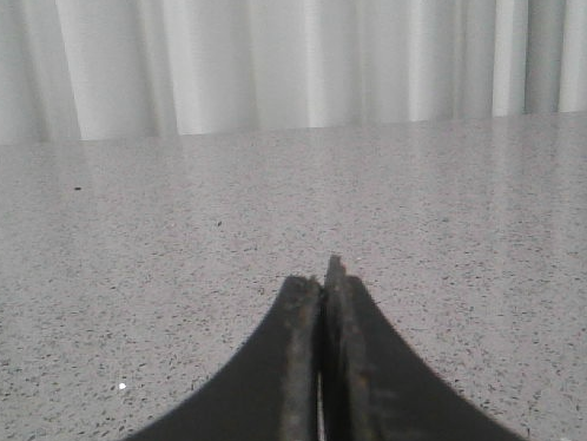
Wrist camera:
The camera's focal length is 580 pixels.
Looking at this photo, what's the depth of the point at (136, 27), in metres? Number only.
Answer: 0.737
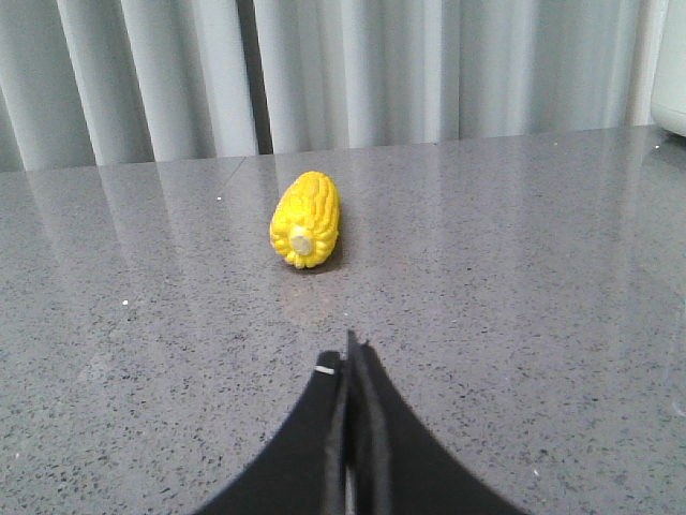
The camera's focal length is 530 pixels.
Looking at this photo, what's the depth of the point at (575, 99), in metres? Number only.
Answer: 0.747
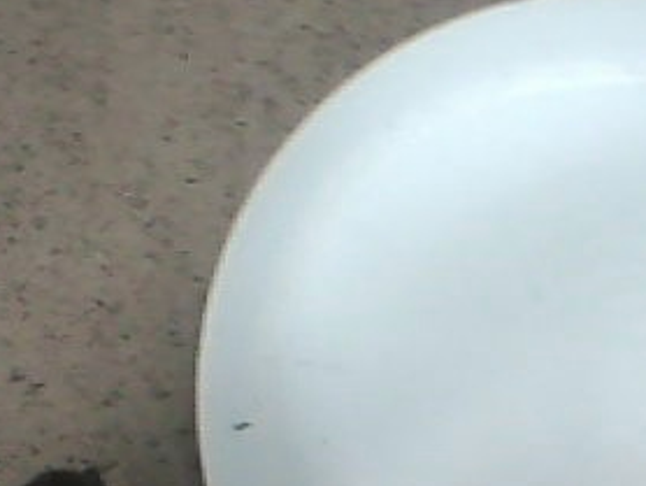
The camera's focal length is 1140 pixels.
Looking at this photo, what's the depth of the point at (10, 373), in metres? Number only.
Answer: 0.237
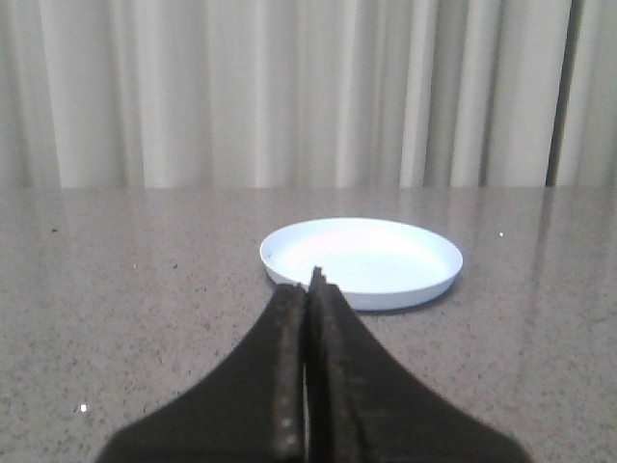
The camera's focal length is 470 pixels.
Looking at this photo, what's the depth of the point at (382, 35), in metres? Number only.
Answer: 0.725
